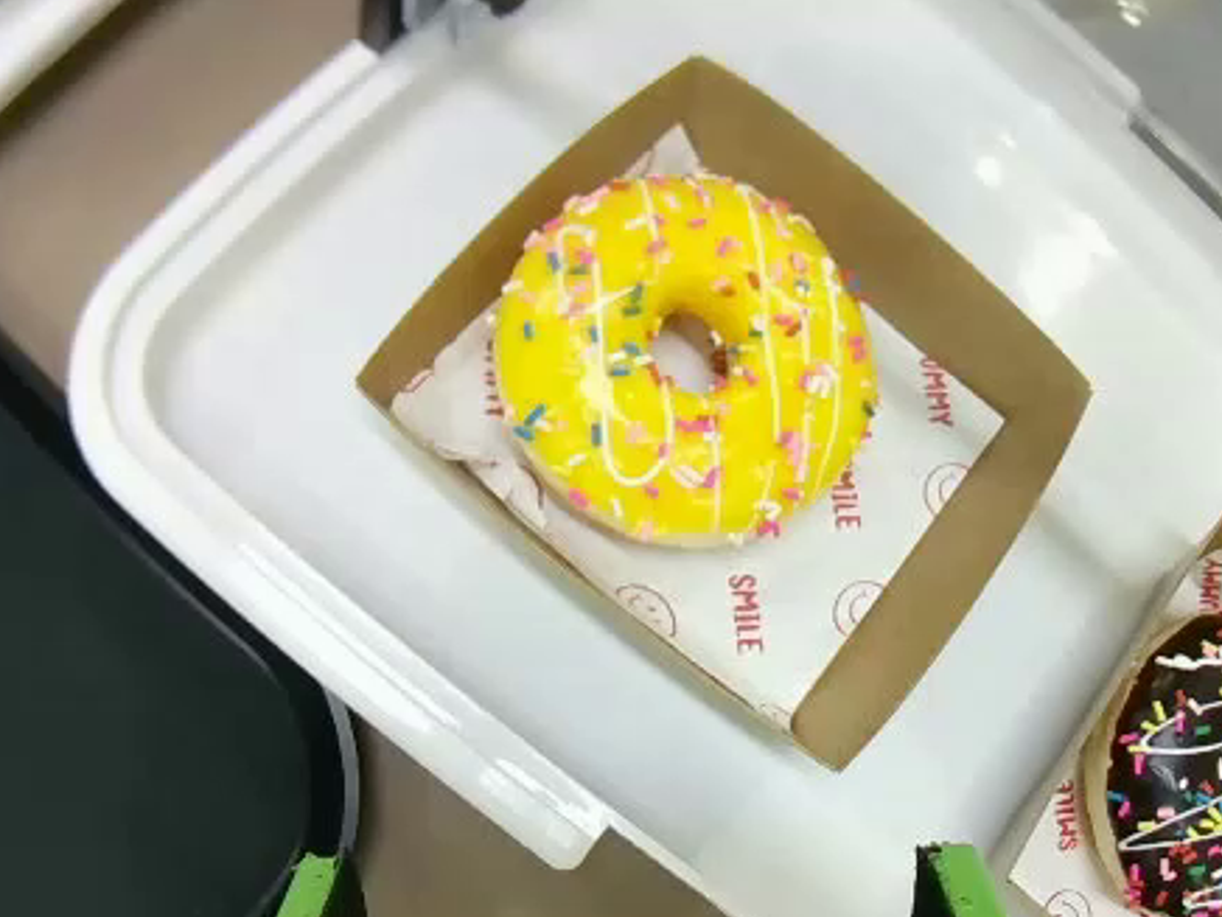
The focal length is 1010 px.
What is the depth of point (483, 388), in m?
0.24
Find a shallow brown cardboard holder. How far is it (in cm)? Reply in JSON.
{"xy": [923, 287], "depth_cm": 26.6}
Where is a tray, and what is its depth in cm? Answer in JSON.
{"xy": [270, 279], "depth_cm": 23.5}
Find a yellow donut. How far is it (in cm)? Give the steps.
Location: (668, 464)
Edges: (501, 377), (866, 344)
Apparent size = √((866 - 501)² + (377 - 344)²) = 366 px
Actual size ≈ 8.7 cm
Depth = focal length · actual size / apparent size = 1010 · 8.7 / 366 = 24.0 cm
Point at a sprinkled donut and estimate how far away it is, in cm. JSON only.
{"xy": [1217, 862], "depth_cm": 23.7}
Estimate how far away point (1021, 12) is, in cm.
29.8
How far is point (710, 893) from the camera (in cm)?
22.0
